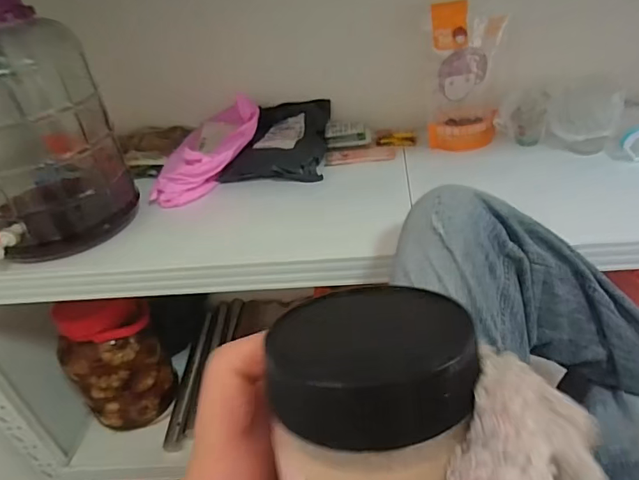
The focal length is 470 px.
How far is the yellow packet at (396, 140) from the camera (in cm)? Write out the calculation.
Edge pixels: (375, 139), (416, 139)
Physical span ≈ 8.0 cm
Apparent span = 416 - 375 = 41 px
Distance from the camera = focal length * physical span / apparent span = 470 * 8.0 / 41 = 91.7 cm
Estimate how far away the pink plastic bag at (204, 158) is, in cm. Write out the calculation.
Edge pixels: (253, 102), (159, 206)
Physical span ≈ 24.8 cm
Apparent span = sqrt((253 - 159)^2 + (206 - 102)^2) = 140 px
Distance from the camera = focal length * physical span / apparent span = 470 * 24.8 / 140 = 83.3 cm
